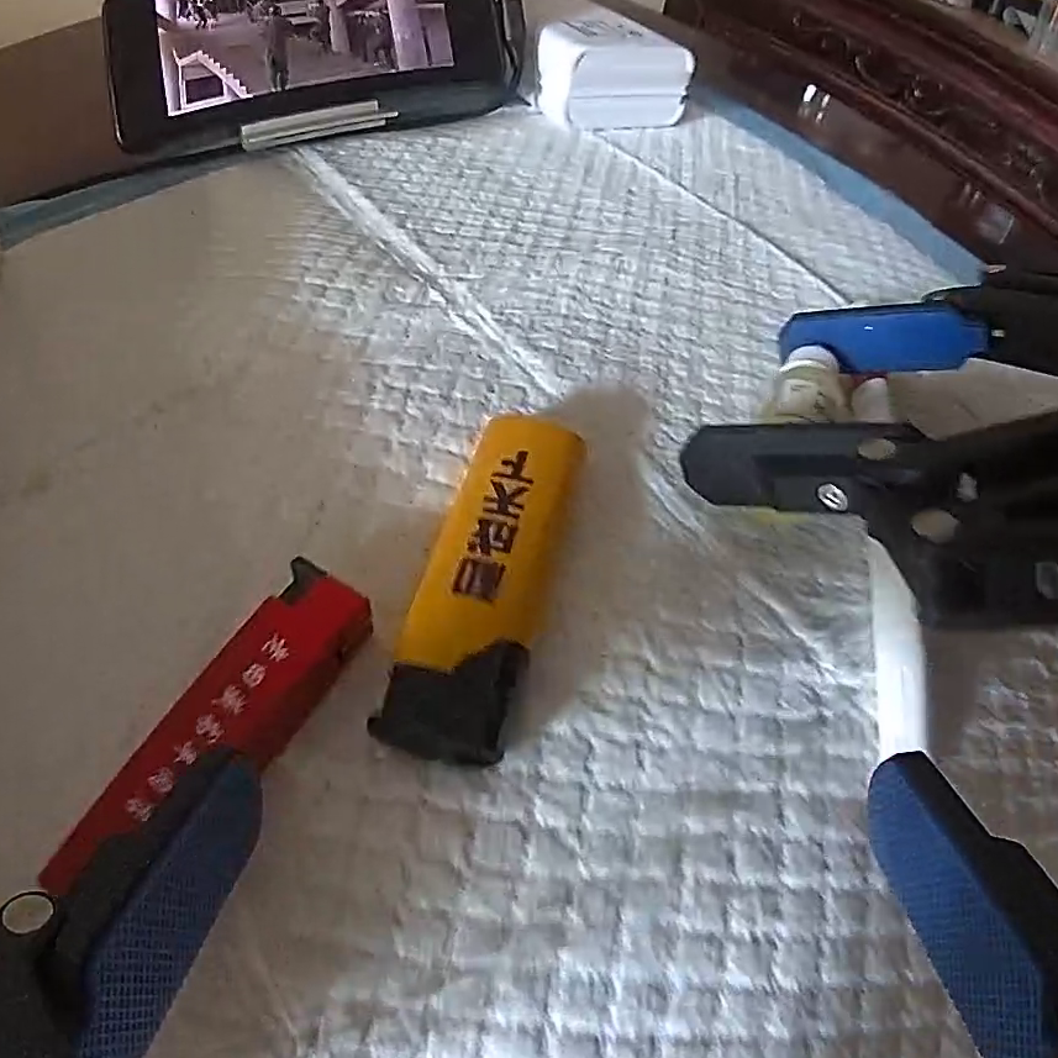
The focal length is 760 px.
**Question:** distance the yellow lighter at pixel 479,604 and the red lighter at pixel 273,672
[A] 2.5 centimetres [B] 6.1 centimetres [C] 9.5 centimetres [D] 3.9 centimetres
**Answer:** D

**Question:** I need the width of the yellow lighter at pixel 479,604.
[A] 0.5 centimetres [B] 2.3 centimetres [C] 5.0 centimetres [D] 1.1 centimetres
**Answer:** B

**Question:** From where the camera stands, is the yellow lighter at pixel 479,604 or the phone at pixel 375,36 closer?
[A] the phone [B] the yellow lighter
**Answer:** B

